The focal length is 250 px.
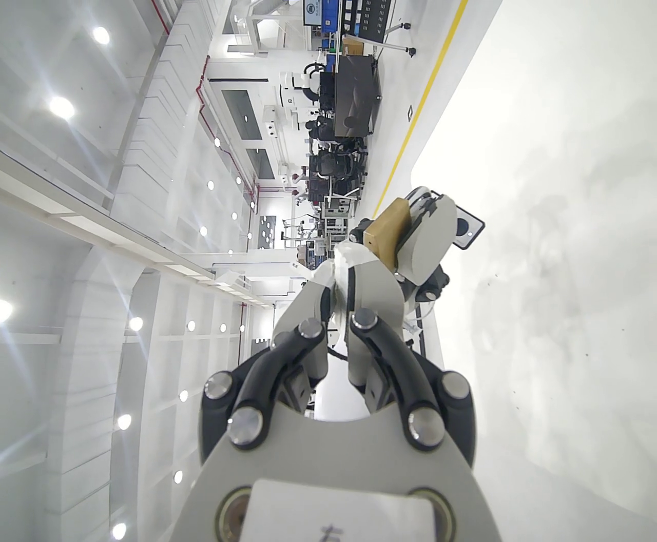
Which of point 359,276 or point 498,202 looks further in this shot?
point 498,202

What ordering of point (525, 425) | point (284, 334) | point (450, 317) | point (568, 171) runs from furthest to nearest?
point (450, 317)
point (525, 425)
point (568, 171)
point (284, 334)

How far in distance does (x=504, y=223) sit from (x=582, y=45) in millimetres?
208

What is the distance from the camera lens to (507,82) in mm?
323

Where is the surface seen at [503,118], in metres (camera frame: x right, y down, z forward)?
(0.246, -0.199, 0.338)

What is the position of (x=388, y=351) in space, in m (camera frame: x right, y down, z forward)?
(0.018, 0.029, 0.076)

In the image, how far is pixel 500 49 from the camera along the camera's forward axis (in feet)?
1.070

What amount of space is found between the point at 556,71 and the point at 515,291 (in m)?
0.264

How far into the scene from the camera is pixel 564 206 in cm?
25.5

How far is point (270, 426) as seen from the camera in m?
0.060

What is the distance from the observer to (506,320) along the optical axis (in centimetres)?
34.3

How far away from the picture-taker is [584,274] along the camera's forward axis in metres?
0.234

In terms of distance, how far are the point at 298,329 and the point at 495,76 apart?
18.35 inches

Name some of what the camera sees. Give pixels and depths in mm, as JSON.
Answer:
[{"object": "small brass padlock", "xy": [387, 231], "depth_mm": 133}, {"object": "thin silver metal key", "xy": [337, 298], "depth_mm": 112}]

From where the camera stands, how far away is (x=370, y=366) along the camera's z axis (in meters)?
0.085

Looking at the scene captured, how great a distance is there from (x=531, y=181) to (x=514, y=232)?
6.8 cm

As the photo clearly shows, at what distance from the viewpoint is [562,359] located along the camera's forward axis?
0.258m

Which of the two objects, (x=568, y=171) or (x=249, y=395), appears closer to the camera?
(x=249, y=395)
